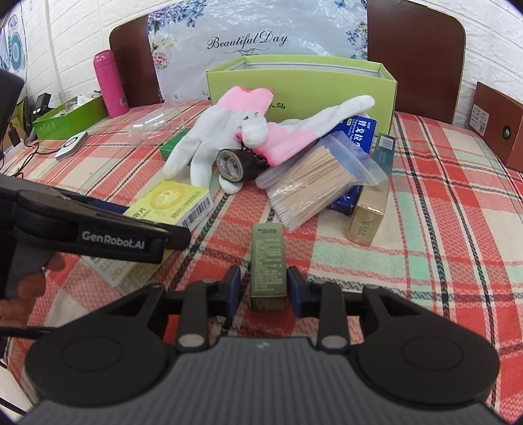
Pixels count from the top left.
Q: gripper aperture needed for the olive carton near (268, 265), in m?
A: It's about 0.021 meters across.
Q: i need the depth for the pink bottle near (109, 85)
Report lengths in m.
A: Somewhere near 0.480 meters.
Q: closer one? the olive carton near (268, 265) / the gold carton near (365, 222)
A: Looks like the olive carton.
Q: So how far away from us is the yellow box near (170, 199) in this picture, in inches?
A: Looks like 8.2 inches.
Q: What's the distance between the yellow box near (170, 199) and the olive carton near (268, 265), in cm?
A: Somewhere around 12.0 centimeters.
